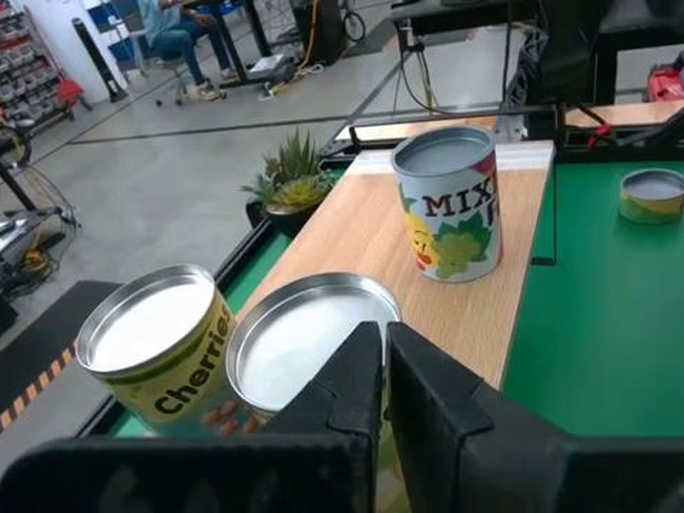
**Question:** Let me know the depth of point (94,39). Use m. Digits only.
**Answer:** 4.812

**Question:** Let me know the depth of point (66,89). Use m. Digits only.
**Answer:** 4.877

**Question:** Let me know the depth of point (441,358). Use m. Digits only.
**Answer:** 0.084

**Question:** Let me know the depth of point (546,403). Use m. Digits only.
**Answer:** 0.379

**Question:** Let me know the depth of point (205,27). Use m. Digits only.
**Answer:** 4.097

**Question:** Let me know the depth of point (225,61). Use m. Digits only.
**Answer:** 4.397

